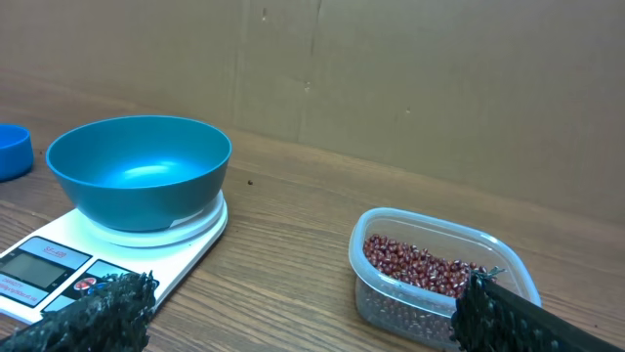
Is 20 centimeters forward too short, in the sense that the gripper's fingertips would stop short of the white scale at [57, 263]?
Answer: Nope.
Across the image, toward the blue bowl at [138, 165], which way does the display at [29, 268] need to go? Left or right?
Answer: right
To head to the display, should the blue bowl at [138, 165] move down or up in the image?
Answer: down
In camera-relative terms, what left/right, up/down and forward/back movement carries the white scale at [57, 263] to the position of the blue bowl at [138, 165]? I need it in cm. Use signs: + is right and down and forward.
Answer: [+1.5, -9.0, +10.7]
